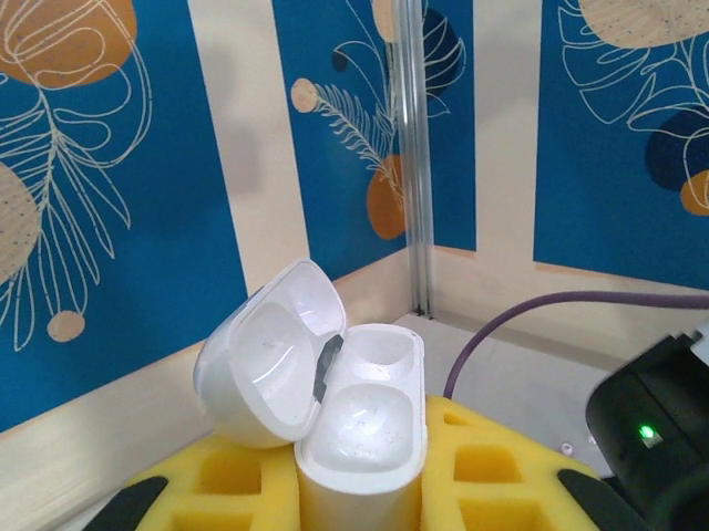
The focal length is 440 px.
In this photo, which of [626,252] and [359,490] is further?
[626,252]

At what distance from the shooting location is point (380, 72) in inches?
30.49

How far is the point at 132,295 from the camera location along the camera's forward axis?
53.2 centimetres

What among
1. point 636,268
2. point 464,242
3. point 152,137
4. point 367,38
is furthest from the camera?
point 464,242

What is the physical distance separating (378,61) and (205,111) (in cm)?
35.0

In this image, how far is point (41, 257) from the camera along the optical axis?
1.507 feet

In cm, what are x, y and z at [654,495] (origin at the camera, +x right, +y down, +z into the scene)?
(11.5, 9.0, 16.7)

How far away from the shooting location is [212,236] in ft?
1.948

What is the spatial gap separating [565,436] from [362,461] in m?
0.571

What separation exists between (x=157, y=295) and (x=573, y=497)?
0.572m

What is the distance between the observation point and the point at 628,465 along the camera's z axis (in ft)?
0.603

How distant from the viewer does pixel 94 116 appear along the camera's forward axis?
47.3 cm

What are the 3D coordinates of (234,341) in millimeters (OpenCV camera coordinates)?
(-18, 12, 64)

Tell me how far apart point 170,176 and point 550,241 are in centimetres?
59.4

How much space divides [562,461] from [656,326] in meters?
0.727

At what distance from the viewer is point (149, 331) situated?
0.553m

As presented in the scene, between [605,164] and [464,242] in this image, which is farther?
[464,242]

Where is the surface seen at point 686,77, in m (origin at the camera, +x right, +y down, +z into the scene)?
(0.415, -0.233, 0.542)

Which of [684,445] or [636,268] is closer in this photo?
[684,445]

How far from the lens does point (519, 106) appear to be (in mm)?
697

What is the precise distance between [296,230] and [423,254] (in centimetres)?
32.2

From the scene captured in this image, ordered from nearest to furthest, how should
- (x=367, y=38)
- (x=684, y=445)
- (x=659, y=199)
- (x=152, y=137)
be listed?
(x=684, y=445)
(x=152, y=137)
(x=659, y=199)
(x=367, y=38)

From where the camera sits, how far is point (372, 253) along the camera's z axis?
837 millimetres
